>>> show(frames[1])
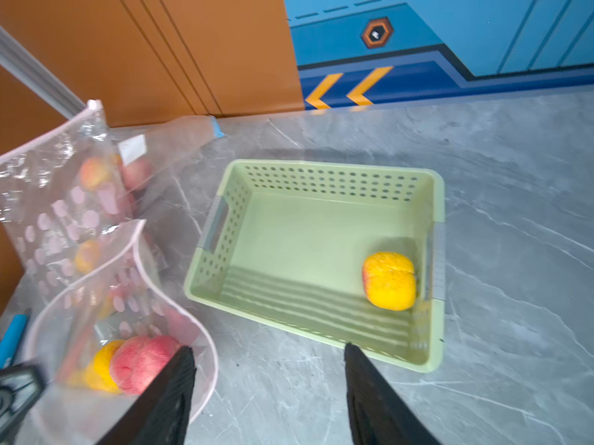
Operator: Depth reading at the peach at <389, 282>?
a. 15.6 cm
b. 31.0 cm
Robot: b
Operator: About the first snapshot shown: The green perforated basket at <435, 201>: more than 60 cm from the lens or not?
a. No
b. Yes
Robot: a
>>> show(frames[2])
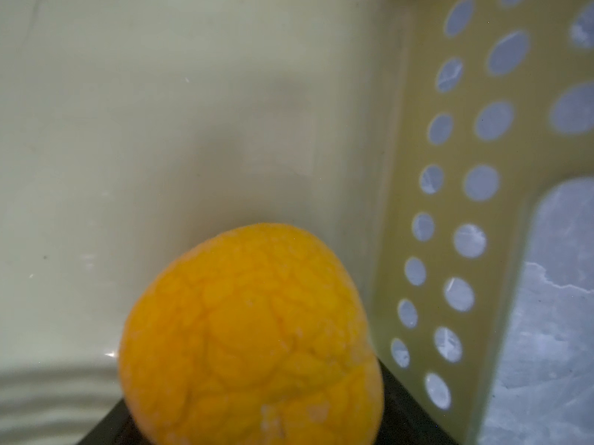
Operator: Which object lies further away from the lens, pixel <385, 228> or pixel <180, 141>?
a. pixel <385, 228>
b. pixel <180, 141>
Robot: a
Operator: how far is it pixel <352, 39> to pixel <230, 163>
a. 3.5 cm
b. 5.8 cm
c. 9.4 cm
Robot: b
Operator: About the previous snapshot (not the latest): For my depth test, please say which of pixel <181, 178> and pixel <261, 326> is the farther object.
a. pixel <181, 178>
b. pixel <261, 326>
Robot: a
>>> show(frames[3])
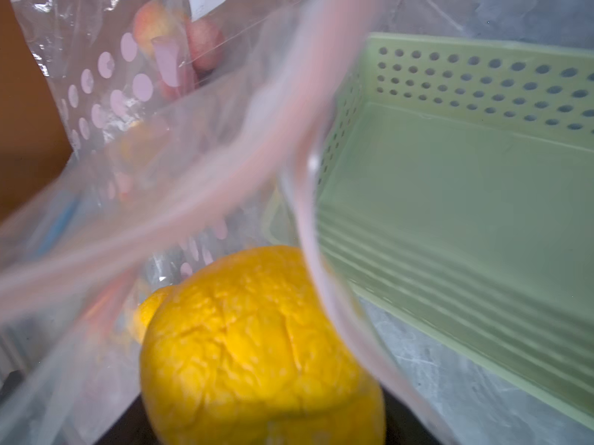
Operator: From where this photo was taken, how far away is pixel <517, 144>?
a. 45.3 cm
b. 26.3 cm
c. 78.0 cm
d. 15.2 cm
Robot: b
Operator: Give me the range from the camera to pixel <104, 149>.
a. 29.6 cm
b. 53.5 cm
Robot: a
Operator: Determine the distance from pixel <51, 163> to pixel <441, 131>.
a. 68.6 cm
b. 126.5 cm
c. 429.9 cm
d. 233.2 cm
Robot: a
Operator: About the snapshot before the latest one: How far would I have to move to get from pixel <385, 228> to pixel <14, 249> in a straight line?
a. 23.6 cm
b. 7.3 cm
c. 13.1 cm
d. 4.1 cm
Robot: c
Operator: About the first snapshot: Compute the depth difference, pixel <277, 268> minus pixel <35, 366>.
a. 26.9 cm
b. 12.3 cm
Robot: a
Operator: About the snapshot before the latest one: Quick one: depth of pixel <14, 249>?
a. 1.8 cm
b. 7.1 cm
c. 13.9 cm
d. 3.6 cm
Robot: b
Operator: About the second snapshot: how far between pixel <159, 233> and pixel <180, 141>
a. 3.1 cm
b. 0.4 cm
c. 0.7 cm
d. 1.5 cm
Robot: a
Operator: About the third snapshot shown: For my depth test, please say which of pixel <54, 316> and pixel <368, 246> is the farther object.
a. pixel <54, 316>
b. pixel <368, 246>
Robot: a
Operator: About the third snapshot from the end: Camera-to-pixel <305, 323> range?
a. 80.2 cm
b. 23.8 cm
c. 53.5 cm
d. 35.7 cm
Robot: d
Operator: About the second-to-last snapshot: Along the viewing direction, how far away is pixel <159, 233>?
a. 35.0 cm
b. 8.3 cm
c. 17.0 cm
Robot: b
